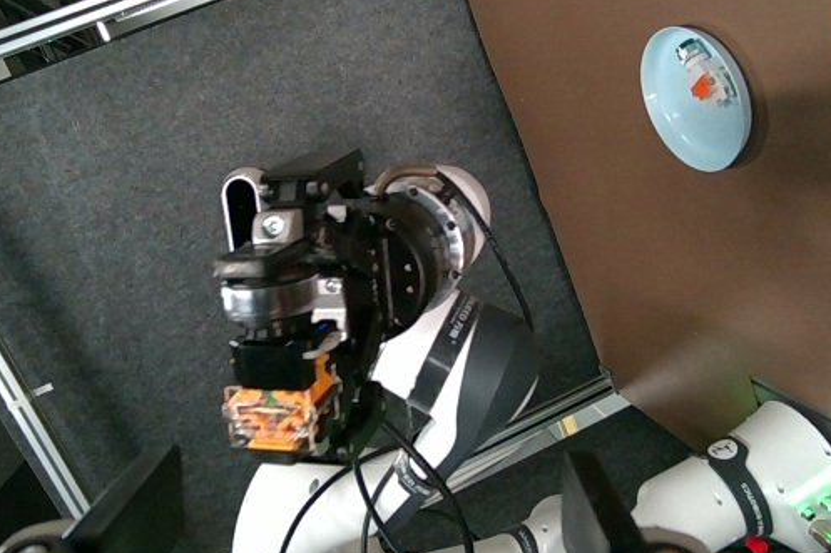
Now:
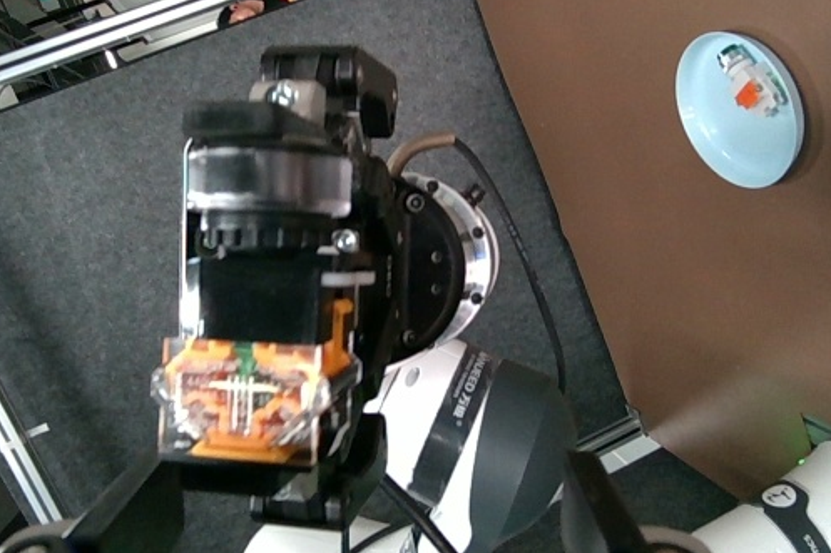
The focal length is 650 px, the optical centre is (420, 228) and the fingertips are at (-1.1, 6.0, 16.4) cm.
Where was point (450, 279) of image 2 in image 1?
[420, 282]
